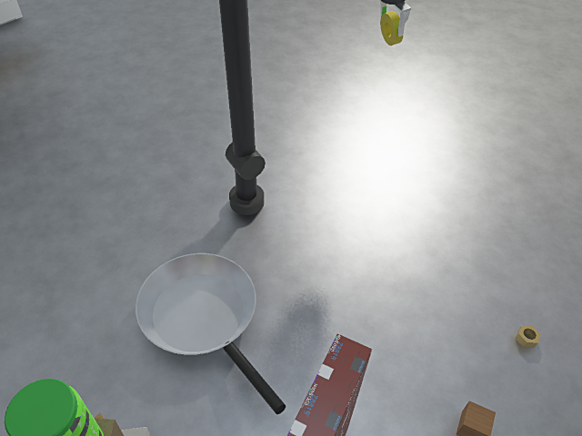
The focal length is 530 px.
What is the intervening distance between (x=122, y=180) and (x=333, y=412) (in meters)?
0.901

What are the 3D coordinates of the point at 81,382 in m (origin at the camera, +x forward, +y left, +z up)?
(0.977, 0.391, -0.308)

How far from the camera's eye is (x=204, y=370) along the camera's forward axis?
1002 millimetres

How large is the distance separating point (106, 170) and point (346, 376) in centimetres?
92.9

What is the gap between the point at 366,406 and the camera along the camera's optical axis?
967mm

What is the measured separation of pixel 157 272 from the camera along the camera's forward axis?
1102 mm

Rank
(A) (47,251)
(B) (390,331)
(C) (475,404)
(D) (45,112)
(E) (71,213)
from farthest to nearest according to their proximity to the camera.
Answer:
(D) (45,112) > (E) (71,213) > (A) (47,251) > (B) (390,331) > (C) (475,404)

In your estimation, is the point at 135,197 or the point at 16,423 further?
the point at 135,197

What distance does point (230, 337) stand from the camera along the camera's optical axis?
3.433 ft

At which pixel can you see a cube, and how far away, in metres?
(476, 421), 0.910 metres

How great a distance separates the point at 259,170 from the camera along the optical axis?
1188mm

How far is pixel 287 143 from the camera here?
145.5 cm

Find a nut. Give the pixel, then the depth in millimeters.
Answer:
(531, 333), 1071 millimeters

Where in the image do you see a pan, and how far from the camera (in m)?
(201,311), 1.084 m

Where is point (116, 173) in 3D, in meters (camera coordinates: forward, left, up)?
(1.354, 0.450, 0.114)

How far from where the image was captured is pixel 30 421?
1.988 feet

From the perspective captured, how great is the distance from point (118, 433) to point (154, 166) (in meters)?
0.758

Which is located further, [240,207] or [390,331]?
[240,207]

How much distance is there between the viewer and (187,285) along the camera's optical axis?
1.125 meters

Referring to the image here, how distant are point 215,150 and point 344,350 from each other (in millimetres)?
845
